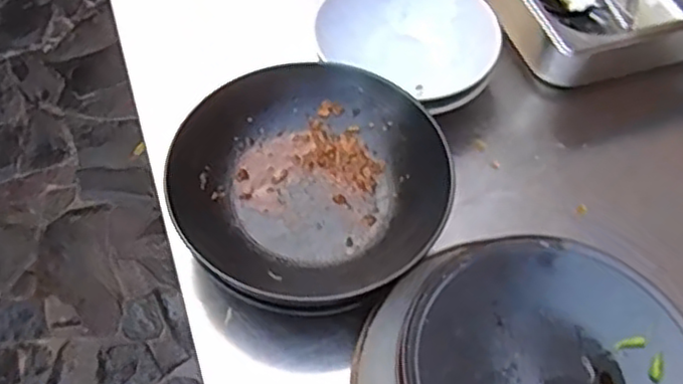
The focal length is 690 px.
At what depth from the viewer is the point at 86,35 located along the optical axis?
183.8cm

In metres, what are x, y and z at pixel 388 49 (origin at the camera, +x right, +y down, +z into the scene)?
(0.048, -0.149, 0.727)

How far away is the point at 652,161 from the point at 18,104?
1527mm

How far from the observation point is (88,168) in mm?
1642

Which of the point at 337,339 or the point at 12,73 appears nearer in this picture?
the point at 337,339

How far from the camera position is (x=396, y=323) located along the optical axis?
0.56 m

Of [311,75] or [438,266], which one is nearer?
[438,266]

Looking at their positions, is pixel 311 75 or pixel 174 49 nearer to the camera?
pixel 311 75

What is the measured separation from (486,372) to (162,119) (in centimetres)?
42.1

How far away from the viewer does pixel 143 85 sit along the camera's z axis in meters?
0.75

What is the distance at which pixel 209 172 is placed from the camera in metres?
0.61

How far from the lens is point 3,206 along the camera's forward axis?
5.164ft

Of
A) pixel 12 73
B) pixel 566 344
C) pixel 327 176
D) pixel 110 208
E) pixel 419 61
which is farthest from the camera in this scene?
pixel 12 73

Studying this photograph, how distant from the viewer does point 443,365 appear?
1.719 ft

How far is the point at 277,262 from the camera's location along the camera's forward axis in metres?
0.59

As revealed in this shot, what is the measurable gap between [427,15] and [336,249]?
0.906ft

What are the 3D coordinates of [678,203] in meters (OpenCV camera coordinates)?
(0.326, 0.011, 0.701)

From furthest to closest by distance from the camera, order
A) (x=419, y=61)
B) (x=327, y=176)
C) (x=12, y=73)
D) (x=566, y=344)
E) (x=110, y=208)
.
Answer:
(x=12, y=73) > (x=110, y=208) > (x=419, y=61) > (x=327, y=176) > (x=566, y=344)

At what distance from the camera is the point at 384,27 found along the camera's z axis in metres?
0.73

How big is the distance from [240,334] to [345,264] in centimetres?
11.9

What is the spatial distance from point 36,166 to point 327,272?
1295 mm

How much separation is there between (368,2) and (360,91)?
13.4 centimetres

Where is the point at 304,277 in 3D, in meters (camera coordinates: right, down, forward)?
(-0.031, 0.071, 0.568)
